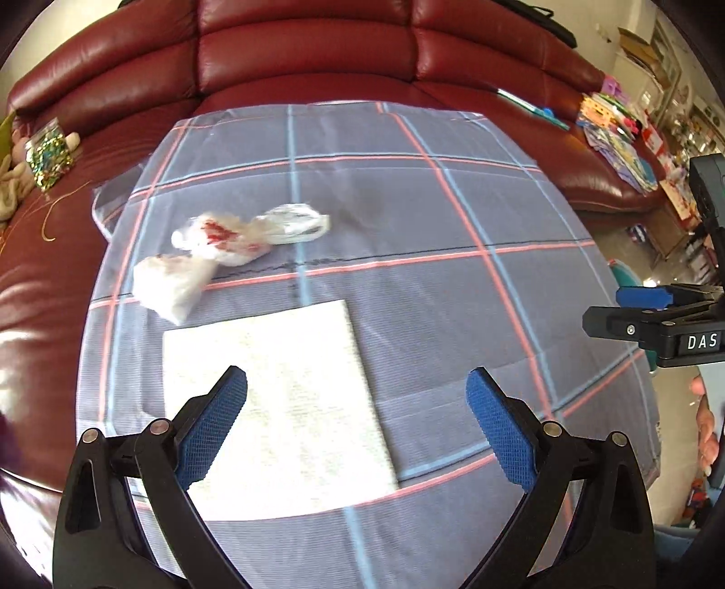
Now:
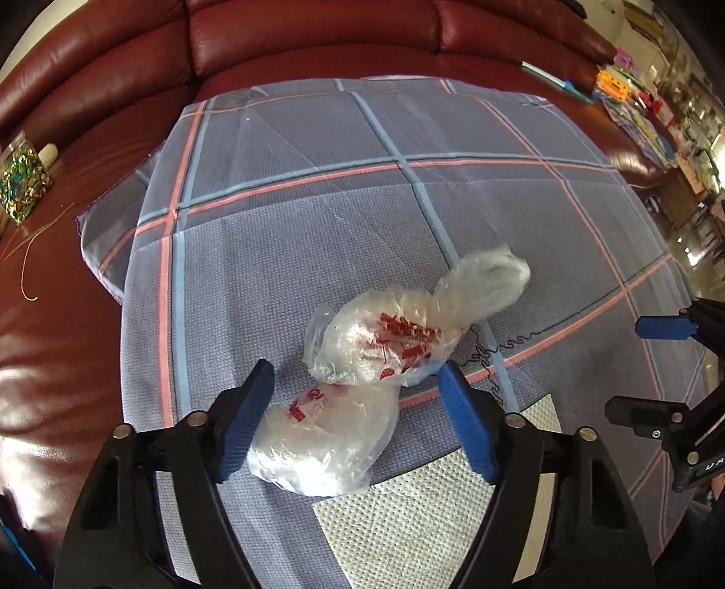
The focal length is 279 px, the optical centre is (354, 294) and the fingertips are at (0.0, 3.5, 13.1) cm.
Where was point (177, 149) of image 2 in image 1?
[165, 151]
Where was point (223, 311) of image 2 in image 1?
[162, 235]
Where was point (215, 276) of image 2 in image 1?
[163, 219]
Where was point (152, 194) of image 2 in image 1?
[144, 177]
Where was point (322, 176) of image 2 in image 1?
[238, 169]
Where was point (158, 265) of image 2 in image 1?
[137, 214]
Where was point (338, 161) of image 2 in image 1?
[251, 160]
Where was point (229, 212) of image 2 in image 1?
[181, 187]
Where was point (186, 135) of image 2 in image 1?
[173, 142]
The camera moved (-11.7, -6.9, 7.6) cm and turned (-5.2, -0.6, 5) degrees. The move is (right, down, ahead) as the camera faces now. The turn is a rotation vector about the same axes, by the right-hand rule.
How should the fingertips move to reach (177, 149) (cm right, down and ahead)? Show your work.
Same point in image 1: (165, 151)
Lens distortion: too large to triangulate
Estimated depth ≈ 19.9 cm
Right of the camera ≈ -16.8 cm
Down from the camera ≈ -13.7 cm
Offset = (right, down, depth) - fingertips = (-16.8, -13.7, 19.9) - (0.0, 3.5, 13.1) = (-16.8, -17.2, 6.8) cm
Between the fingers? no
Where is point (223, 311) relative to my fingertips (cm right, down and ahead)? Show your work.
Same point in image 1: (162, 235)
Lens distortion: too large to triangulate
Estimated depth ≈ 13.6 cm
Right of the camera ≈ -6.9 cm
Down from the camera ≈ 0.9 cm
Offset = (right, down, depth) - fingertips = (-6.9, 0.9, 13.6) - (0.0, 3.5, 13.1) = (-6.9, -2.6, 0.5) cm
Between the fingers? no
